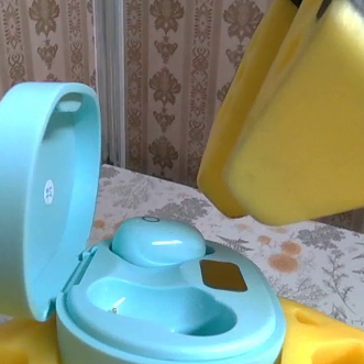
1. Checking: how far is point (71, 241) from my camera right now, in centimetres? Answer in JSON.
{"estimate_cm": 9.4}
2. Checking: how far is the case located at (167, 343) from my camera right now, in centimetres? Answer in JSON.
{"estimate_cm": 5.9}
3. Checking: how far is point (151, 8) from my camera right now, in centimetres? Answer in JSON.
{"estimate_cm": 75.5}
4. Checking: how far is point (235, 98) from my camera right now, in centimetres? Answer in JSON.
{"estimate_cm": 12.2}
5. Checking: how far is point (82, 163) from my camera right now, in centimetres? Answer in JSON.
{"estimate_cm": 10.4}
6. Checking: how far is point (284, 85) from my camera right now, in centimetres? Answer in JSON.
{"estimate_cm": 7.0}
